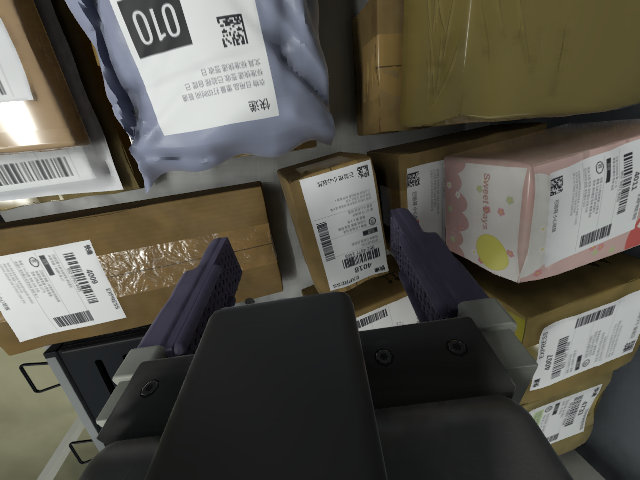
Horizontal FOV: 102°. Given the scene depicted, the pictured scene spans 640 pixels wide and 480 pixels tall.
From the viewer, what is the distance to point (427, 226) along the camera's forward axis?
279mm

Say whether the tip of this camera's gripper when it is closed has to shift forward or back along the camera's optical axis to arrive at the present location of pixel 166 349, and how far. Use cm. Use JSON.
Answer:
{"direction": "back", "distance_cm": 6.7}

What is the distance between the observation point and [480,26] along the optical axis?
163 mm

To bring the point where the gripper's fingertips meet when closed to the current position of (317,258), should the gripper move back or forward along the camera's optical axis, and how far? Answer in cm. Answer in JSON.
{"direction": "forward", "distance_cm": 8.7}

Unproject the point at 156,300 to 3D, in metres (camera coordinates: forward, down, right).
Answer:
(0.282, 0.066, -0.177)

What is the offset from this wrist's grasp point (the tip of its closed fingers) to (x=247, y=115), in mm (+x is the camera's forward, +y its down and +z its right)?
(6, -80, -41)

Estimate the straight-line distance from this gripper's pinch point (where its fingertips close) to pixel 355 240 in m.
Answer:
0.10

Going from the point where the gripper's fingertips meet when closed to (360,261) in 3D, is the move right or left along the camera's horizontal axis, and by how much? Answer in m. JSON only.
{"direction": "right", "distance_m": 0.045}

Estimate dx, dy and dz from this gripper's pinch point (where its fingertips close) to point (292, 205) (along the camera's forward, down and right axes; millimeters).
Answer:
(82, -33, -20)

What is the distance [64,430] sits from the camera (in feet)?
4.64

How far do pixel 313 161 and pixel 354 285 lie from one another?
139 millimetres

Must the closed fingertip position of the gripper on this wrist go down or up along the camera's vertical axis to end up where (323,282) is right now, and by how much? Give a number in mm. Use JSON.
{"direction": "down", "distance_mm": 40}

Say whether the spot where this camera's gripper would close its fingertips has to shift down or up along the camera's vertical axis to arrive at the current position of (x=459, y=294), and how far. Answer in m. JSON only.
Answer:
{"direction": "down", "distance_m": 0.017}

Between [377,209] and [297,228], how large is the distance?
0.267 ft

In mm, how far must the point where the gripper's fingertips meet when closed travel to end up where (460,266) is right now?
83

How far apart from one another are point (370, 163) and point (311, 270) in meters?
0.11

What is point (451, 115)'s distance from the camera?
18.9 centimetres

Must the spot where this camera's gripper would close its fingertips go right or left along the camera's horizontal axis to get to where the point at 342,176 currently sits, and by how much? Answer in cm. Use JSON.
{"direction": "right", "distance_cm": 2.4}

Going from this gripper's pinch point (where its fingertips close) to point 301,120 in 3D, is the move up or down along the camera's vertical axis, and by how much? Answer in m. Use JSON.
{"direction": "up", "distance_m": 0.083}

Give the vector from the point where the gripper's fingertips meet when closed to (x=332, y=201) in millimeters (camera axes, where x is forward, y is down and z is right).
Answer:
(71, -36, 16)
